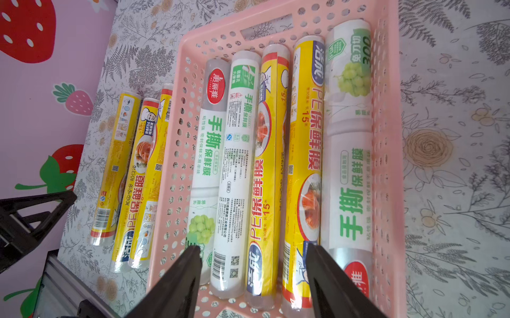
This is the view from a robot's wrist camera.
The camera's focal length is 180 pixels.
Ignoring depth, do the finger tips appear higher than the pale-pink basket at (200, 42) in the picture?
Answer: no
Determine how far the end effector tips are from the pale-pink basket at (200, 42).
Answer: 26.8 centimetres
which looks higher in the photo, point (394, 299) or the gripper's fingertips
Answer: the gripper's fingertips
